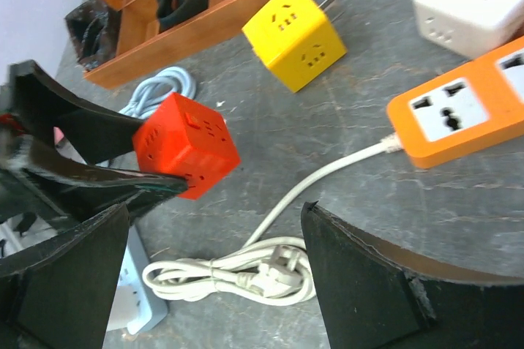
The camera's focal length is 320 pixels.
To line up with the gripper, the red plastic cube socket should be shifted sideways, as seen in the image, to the right.
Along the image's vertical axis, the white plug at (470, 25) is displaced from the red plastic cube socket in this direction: up.
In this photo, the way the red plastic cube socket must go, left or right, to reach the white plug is right.
